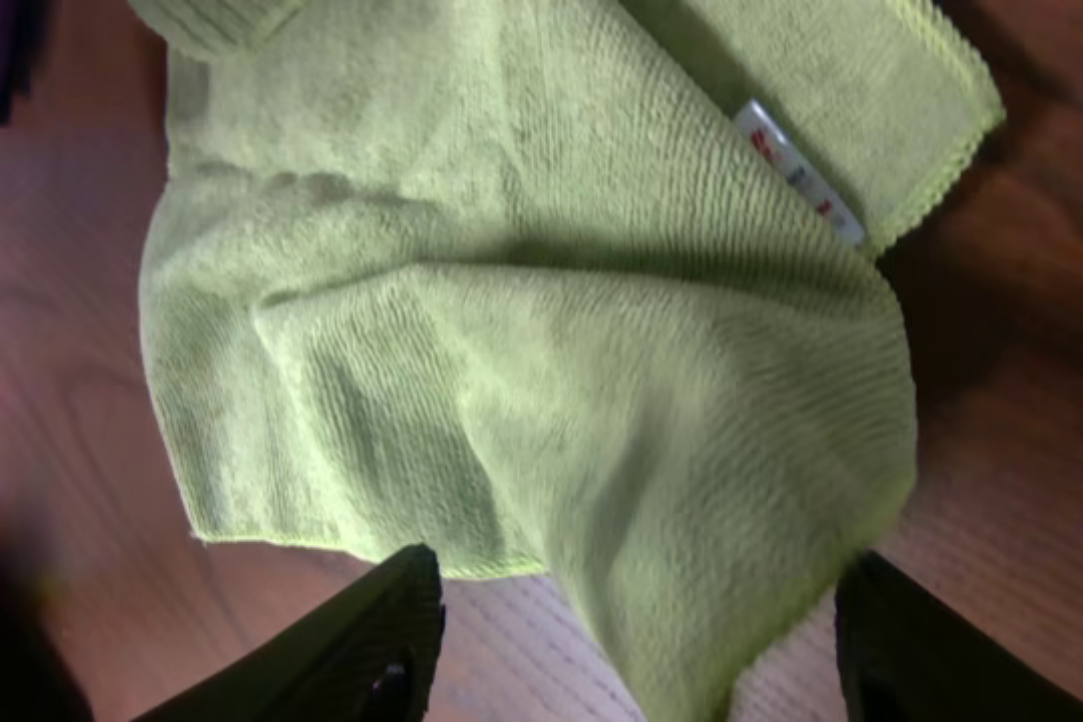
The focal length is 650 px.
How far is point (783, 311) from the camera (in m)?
0.115
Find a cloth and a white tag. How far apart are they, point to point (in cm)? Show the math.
Cloth: pixel (526, 343), depth ~ 14.0 cm
White tag: pixel (753, 121), depth ~ 13.5 cm
Difference across the image ~ 6.7 cm
Depth difference = 14.0 - 13.5 = 0.5 cm
Distance = sqrt(difference across the image**2 + depth difference**2) = sqrt(6.7**2 + 0.5**2) = 6.7 cm
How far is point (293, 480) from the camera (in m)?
0.221
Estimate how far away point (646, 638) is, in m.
0.098
